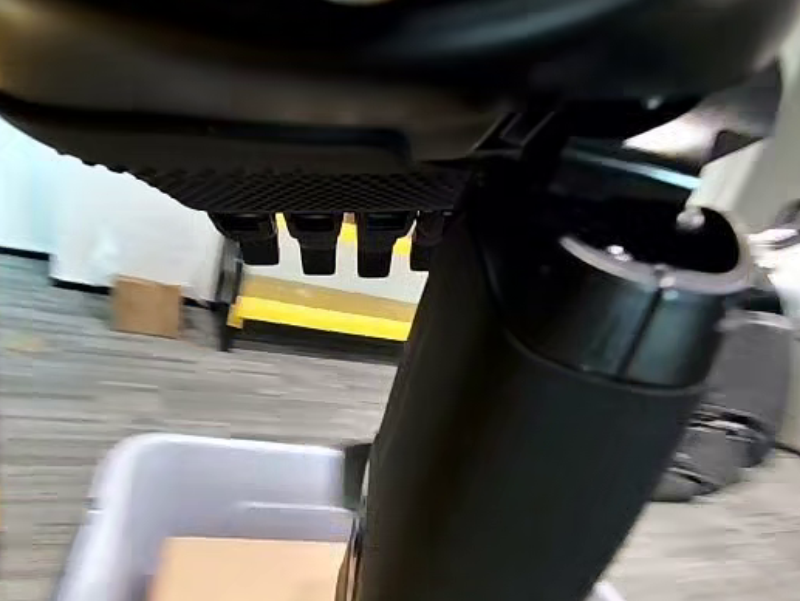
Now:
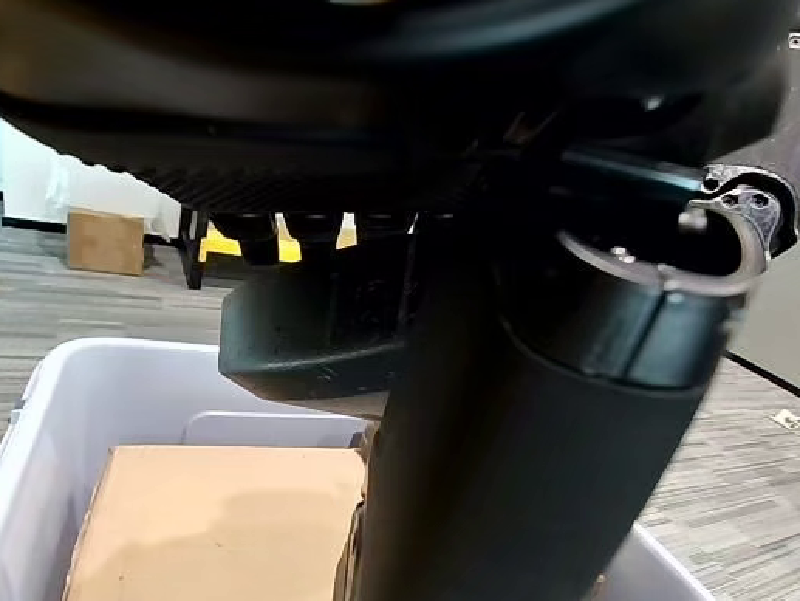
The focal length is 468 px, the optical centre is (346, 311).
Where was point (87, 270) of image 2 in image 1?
[128, 332]
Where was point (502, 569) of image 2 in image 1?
on the gripper
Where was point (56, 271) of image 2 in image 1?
[99, 333]
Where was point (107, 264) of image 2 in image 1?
[146, 326]
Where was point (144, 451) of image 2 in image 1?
[194, 544]
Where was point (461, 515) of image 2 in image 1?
on the gripper
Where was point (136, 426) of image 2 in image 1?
[184, 515]
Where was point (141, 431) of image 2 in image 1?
[188, 519]
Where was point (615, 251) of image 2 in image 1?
on the gripper
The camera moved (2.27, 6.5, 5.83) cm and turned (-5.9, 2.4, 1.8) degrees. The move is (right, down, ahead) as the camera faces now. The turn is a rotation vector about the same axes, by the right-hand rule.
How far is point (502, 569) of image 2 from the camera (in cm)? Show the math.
In image 1: it moves with the camera, so can't triangulate
Estimated depth ≈ 8.0 cm
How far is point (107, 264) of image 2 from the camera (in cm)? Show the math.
In image 1: (146, 326)
Lens distortion: small
Without the rotation = (146, 326) rotated by (5.9, -2.4, -1.8) degrees = (122, 284)
Shift in y = 284 - 264 = 20 px
Pixels from centre = 284 - 311 = -27 px
Depth = (focal length · move down - pixels from centre · move ahead) / shift = (468 · 6.5 - (-27) · 5.83) / 20 = (3042 - (-157.41)) / 20 = 3199.41 / 20 = 160.0 cm
